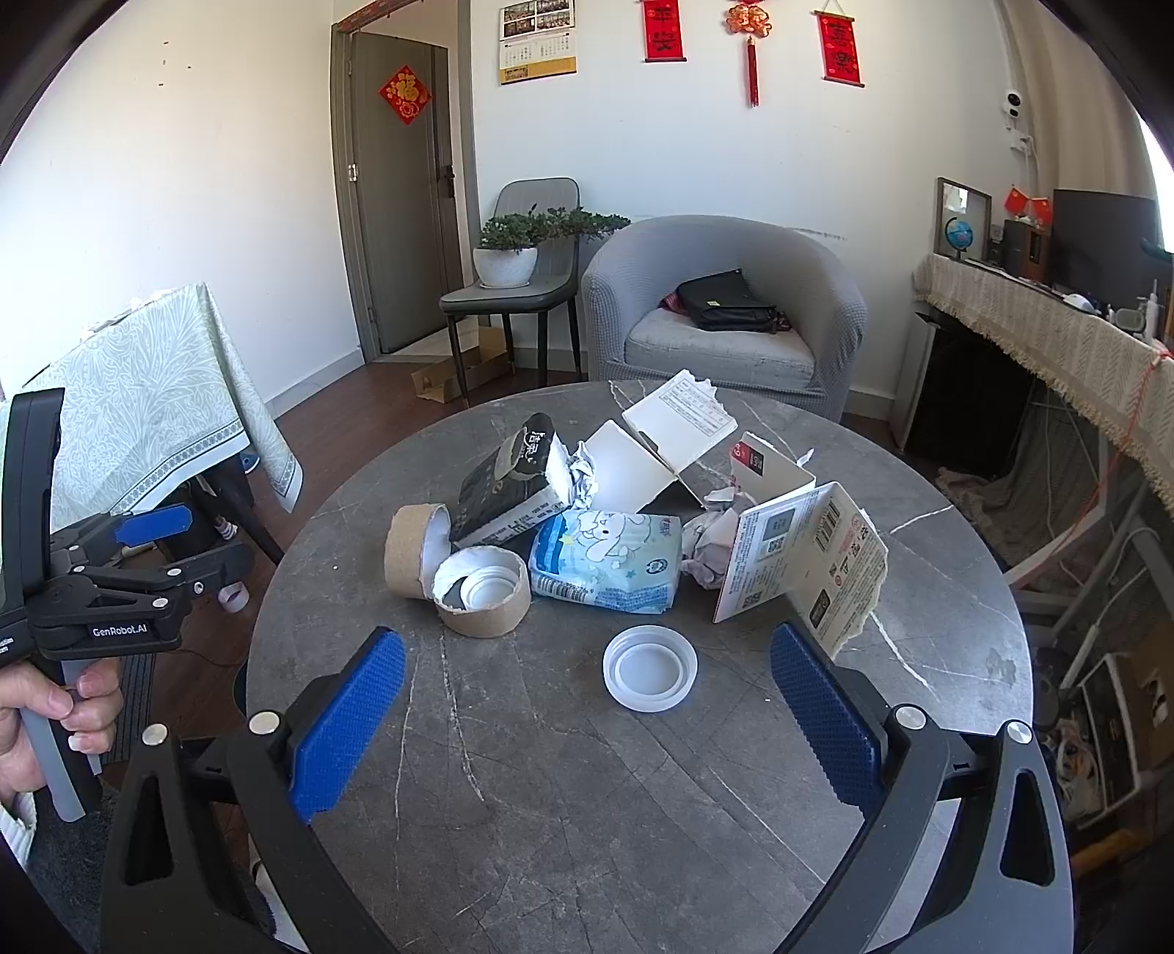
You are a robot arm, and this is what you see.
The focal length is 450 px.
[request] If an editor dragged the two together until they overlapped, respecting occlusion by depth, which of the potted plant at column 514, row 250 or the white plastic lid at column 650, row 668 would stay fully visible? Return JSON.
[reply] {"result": "the white plastic lid"}
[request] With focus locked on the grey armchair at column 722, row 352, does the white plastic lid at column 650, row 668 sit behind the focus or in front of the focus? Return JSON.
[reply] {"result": "in front of the focus"}
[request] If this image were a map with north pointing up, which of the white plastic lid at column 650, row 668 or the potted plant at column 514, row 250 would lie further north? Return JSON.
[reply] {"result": "the potted plant"}
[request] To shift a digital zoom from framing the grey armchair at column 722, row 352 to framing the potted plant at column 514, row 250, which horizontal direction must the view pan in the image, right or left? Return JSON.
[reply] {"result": "left"}
